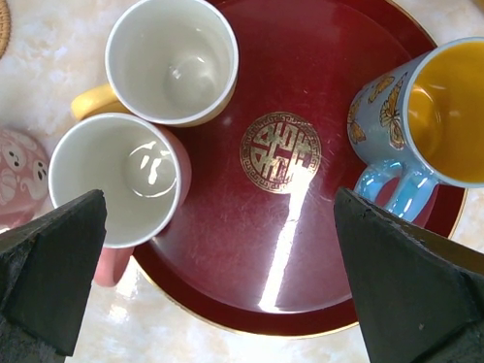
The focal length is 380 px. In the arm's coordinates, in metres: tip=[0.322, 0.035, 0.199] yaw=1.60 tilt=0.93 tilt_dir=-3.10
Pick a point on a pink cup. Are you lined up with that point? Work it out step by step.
Pink cup: at (117, 153)
Where the gripper would land, going straight down: (227, 181)
Offset right in the picture ≈ -0.084 m
Offset up in the picture ≈ 0.022 m
Picture right, in the arm's axes = (cos(yaw), sin(yaw)) = (cos(1.60), sin(1.60)) = (-0.029, 1.000)
Picture up, in the arm's axes = (-sin(yaw), cos(yaw)) = (-1.000, -0.029)
Move = offset right × picture right + offset up × picture up = -0.084 × (-0.029, 1.000) + 0.022 × (-1.000, -0.029) = (-0.020, -0.085) m
Goal = tip + move = (0.322, 0.035) + (-0.020, -0.085) = (0.302, -0.050) m
Distance to move = √((-0.020)² + (-0.085)²) = 0.087 m
Lined up (within 0.02 m)? 0.087 ≥ 0.02, so no
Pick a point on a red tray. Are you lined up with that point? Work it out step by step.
Red tray: at (246, 255)
Where the gripper would land, going straight down: (227, 181)
Offset right in the picture ≈ 0.017 m
Offset up in the picture ≈ -0.064 m
Picture right, in the arm's axes = (cos(yaw), sin(yaw)) = (cos(1.60), sin(1.60)) = (-0.029, 1.000)
Picture up, in the arm's axes = (-sin(yaw), cos(yaw)) = (-1.000, -0.029)
Move = offset right × picture right + offset up × picture up = 0.017 × (-0.029, 1.000) + (-0.064) × (-1.000, -0.029) = (0.064, 0.019) m
Goal = tip + move = (0.322, 0.035) + (0.064, 0.019) = (0.386, 0.054) m
Distance to move = √(0.064² + 0.019²) = 0.067 m
Lined up (within 0.02 m)? 0.067 ≥ 0.02, so no
